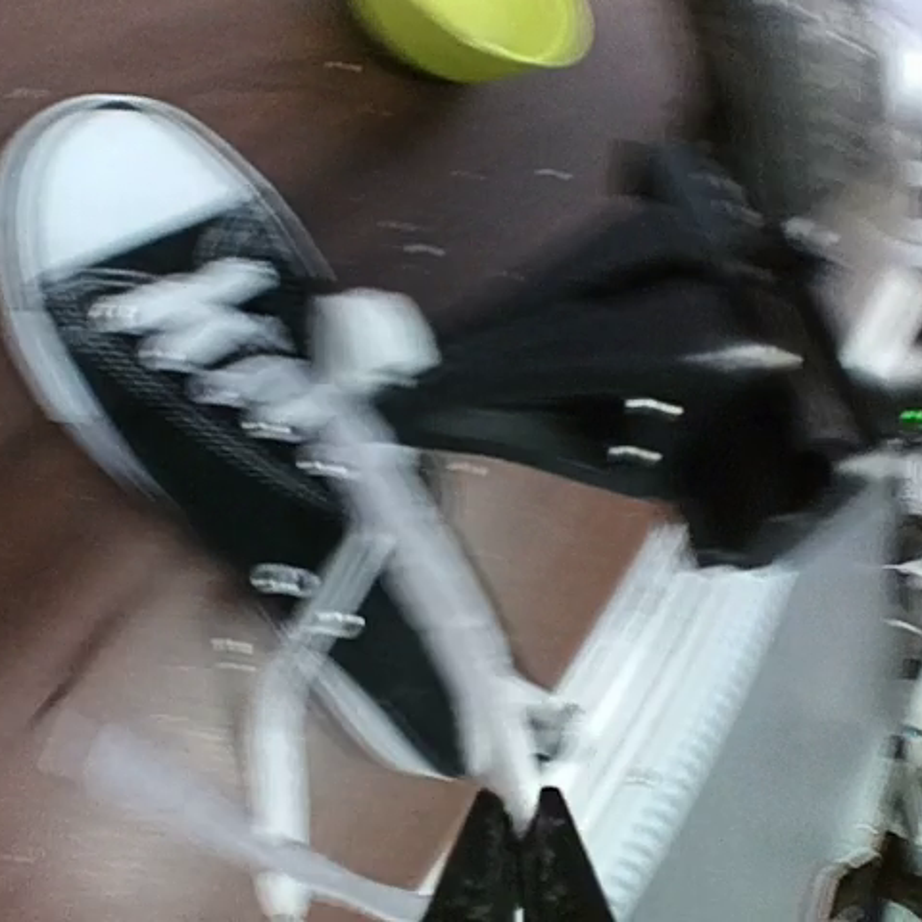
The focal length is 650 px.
Q1. Is the shoe at pixel 121,202 closest to the right or left edge of the photo?
A1. left

Q2. Which side of the shoe at pixel 121,202 do I nudge, right or left, so it ends up farther from the middle of the image?
A2. right

